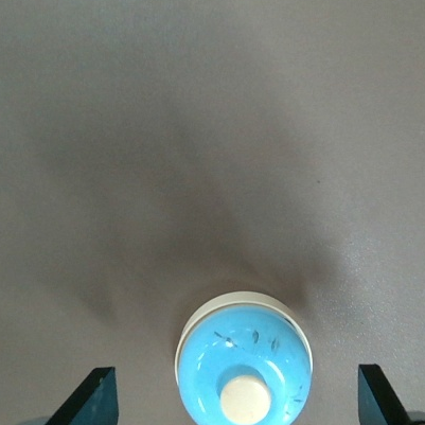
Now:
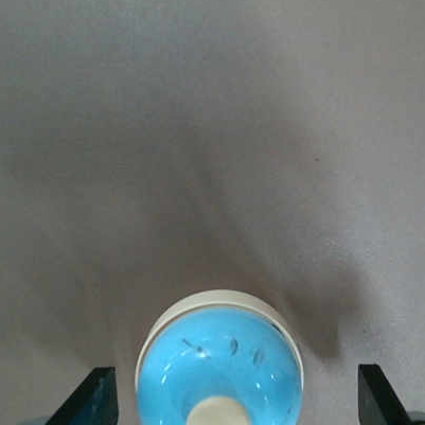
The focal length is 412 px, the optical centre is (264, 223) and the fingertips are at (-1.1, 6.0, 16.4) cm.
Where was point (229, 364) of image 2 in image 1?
[252, 351]
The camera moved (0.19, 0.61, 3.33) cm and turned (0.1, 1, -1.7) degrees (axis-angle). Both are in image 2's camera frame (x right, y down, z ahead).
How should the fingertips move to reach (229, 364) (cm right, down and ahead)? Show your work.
In image 1: (252, 351)
Lens distortion: small
Without the rotation = (252, 351) rotated by (-0.1, -1, 1.7) degrees = (241, 351)
Parallax in y = 351 − 364 = -13 px
Pixels from centre = 351 − 223 = 128 px
Depth = (focal length × move down − pixels from centre × move ahead) / parallax = (412 × 0.61 − 128 × 3.33) / (-13) = (251.32 − 426.24) / (-13) = -174.92 / (-13) = 13.5 cm
Right of the camera = (x − centre x) × depth / focal length = (229 − 264) × 13.5 / 412 = -1.1 cm
Down from the camera = (y − centre y) × depth / focal length = (364 − 223) × 13.5 / 412 = 4.6 cm
Offset = (right, down, depth) − fingertips = (-1.1, 4.6, 13.5) − (-1.1, 6.0, 16.4) = (0.0, -1.4, -2.9) cm
Between the fingers? maybe
